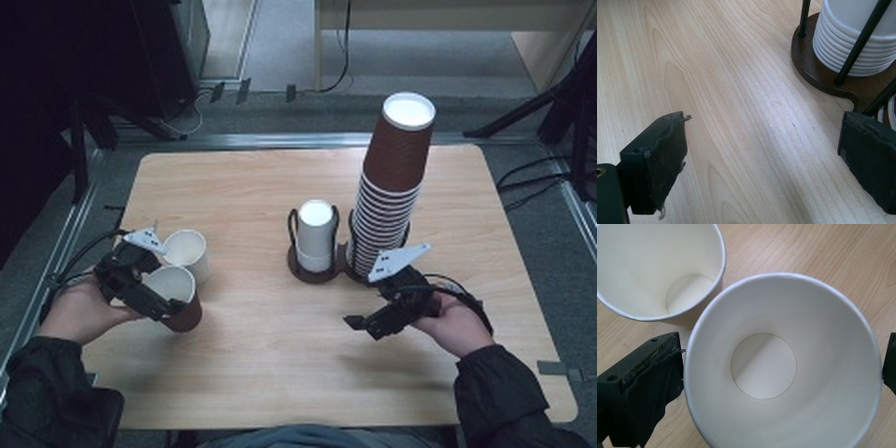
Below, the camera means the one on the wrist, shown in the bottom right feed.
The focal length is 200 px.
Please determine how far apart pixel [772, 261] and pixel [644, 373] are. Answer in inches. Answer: About 7.0 in, straight-line.
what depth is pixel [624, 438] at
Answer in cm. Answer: Pixel [624, 438] sits about 6.4 cm away.
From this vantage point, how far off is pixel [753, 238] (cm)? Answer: 21.3 cm or so.
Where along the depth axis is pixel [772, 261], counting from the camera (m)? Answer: The depth is 0.210 m.
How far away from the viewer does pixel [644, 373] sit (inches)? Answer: 2.6 in from the camera.
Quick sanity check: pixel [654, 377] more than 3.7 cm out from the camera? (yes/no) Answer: Yes
